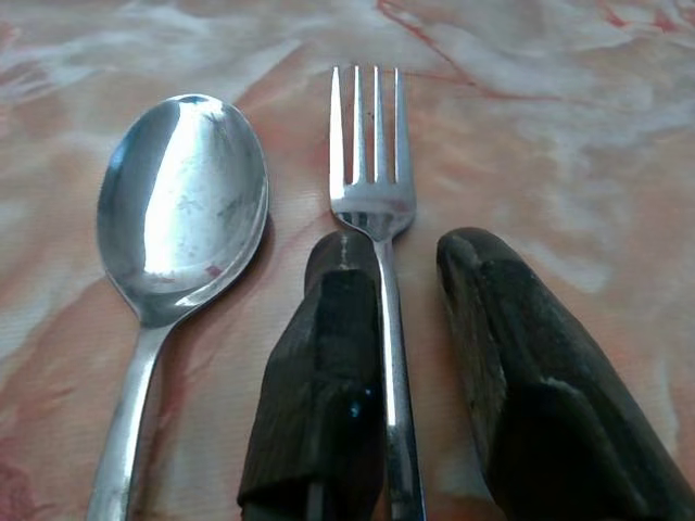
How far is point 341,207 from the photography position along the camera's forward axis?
12.0cm

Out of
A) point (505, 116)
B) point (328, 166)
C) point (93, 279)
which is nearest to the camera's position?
point (93, 279)

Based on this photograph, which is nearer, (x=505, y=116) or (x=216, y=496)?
(x=216, y=496)

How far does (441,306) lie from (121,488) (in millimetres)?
75

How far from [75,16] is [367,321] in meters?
0.196

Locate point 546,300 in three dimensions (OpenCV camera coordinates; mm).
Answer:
(32, 7, 70)

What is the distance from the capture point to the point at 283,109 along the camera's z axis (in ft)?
0.489

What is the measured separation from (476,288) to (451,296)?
23 mm

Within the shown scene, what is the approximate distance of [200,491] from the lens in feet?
0.268

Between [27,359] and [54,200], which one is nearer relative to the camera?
[27,359]

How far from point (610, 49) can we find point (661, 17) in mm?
51

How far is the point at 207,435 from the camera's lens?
0.088m

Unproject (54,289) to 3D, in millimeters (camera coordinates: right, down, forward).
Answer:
(-72, 8, 105)

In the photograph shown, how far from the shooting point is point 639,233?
12.7 cm

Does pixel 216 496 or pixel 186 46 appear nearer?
pixel 216 496

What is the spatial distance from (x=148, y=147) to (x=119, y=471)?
2.89 inches

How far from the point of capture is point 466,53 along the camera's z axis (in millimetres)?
180

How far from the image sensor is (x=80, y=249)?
4.44 inches

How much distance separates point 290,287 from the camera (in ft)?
0.354

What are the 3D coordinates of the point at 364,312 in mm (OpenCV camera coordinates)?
(3, 10, 77)

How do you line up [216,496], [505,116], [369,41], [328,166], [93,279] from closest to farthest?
[216,496] → [93,279] → [328,166] → [505,116] → [369,41]

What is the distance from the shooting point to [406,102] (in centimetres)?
15.7

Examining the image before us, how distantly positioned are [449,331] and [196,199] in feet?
0.220
